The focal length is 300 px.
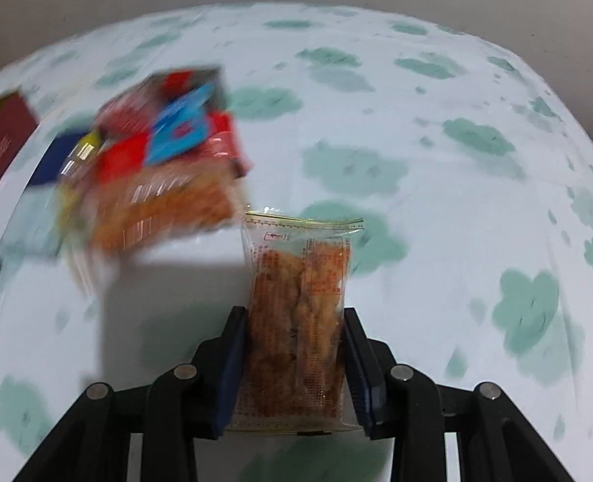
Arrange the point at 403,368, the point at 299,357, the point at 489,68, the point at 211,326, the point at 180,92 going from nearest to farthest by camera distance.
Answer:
the point at 403,368 → the point at 299,357 → the point at 211,326 → the point at 180,92 → the point at 489,68

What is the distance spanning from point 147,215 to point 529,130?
343 mm

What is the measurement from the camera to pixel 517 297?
0.136m

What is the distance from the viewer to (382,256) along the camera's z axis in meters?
0.149

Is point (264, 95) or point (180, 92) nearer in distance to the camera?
point (180, 92)

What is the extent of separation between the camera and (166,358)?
0.118m

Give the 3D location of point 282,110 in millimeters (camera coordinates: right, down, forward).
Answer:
(-10, -98, 211)

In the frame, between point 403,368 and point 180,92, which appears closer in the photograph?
point 403,368

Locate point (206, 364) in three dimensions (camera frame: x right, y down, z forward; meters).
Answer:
(-0.026, 0.036, 0.079)

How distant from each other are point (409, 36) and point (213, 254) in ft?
1.309

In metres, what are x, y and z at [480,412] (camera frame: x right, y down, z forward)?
(0.047, 0.043, 0.056)

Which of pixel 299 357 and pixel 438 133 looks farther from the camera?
pixel 438 133

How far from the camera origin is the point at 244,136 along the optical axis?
19.4 cm

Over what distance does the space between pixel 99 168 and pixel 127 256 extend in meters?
0.057

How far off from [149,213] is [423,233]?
0.143 meters

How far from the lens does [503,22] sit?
755 millimetres

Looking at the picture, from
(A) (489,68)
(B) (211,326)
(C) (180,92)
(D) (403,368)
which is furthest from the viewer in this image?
(A) (489,68)

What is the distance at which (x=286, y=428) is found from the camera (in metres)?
0.090

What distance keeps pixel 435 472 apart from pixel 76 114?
352 millimetres

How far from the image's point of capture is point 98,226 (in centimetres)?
12.1

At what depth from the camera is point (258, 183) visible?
0.564ft

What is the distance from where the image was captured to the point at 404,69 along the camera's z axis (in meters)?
0.264

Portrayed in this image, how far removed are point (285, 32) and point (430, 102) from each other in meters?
0.206
